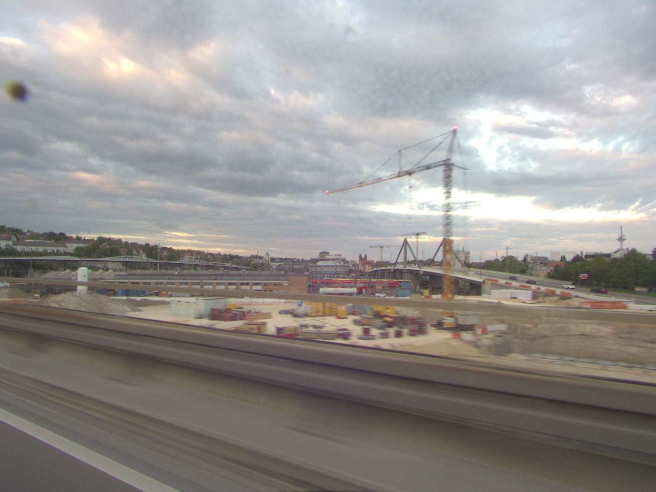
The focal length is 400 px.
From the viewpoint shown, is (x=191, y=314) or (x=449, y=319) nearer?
(x=449, y=319)

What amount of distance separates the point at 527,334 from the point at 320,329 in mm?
42774

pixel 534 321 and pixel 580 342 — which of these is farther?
pixel 534 321

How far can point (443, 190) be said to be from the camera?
75.4 m

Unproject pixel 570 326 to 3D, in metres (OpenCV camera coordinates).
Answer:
(43.84, 13.95, 73.28)

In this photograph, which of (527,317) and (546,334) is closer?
(546,334)

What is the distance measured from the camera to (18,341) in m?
6.07

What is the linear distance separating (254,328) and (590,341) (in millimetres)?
57583

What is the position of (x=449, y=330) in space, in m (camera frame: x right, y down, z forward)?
(21.75, 14.50, 72.10)

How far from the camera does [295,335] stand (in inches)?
1947

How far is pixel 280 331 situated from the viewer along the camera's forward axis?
49600mm

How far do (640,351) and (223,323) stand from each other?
218 ft

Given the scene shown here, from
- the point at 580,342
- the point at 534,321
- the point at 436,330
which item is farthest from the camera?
the point at 534,321

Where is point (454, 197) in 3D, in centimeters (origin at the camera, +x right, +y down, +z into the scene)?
(2321, -860, 7422)

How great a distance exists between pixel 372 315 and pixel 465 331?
55.2 ft

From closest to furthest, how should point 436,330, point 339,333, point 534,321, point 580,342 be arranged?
1. point 339,333
2. point 436,330
3. point 580,342
4. point 534,321

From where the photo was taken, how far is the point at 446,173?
74907mm

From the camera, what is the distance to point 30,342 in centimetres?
591

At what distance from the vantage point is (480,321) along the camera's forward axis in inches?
3155

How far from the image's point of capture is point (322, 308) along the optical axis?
69801 mm

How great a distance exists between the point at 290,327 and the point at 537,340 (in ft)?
162

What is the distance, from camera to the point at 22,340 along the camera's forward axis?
6031 millimetres

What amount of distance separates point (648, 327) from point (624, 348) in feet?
19.3
